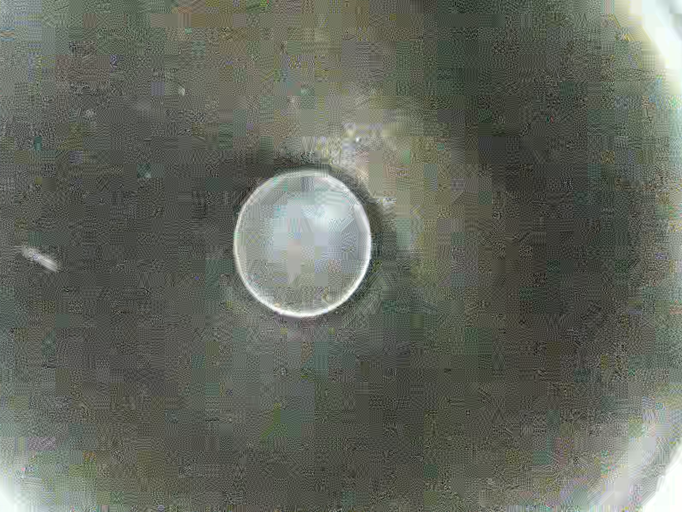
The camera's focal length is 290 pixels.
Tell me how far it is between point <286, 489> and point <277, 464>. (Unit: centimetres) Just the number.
2.7
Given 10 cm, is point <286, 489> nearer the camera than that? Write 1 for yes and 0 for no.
1
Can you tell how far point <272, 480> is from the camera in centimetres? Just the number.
8.0
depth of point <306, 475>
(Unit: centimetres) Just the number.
7.3
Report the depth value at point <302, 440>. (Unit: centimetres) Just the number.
7.6
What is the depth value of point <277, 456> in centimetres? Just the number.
8.7
